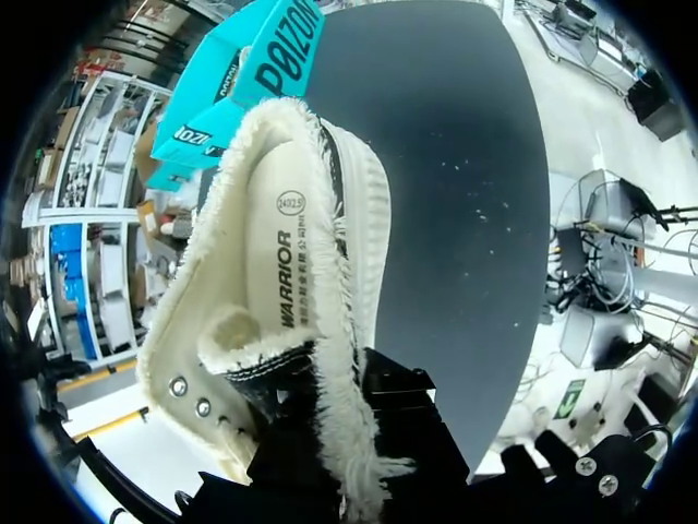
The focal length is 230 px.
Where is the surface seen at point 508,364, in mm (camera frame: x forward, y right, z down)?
(249, 212, 132)

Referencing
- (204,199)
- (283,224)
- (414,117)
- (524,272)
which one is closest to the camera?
(283,224)

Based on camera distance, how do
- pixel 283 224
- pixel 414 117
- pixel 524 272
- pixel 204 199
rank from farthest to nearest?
pixel 204 199
pixel 414 117
pixel 524 272
pixel 283 224

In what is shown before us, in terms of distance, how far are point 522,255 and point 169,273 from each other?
73.32 inches

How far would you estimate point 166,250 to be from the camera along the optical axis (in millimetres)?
1209

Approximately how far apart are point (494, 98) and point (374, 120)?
0.192 meters

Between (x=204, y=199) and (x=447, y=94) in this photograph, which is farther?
(x=204, y=199)

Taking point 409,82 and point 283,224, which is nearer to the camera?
point 283,224

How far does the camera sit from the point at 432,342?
11.25 inches

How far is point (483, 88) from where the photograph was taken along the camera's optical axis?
22.7 cm

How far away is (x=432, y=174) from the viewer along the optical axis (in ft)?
0.888

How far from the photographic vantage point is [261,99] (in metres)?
0.238

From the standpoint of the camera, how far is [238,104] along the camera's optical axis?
0.687 feet

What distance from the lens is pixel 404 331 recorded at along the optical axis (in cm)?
29.8

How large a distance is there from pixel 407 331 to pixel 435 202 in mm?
172

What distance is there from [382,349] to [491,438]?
258mm

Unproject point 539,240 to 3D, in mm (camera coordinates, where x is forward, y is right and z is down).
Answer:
(228, 237, -36)

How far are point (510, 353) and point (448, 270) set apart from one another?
0.150m

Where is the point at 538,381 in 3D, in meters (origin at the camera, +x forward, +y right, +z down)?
(0.811, 0.948, 0.587)

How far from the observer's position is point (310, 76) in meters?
0.320

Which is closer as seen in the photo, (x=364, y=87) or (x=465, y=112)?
(x=465, y=112)

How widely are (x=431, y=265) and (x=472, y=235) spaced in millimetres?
66

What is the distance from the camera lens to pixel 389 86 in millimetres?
276
